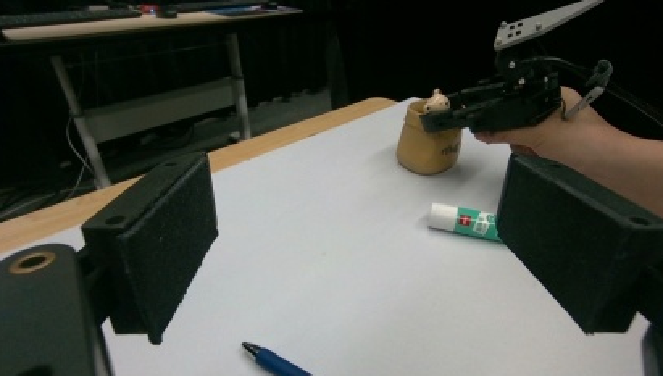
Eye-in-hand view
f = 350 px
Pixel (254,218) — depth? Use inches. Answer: 14.9
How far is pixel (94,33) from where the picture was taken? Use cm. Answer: 99.7
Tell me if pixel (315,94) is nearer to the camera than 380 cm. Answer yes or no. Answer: Yes.
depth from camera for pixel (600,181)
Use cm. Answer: 32.7
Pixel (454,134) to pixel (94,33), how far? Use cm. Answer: 107.4
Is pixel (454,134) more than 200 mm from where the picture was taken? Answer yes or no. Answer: Yes.
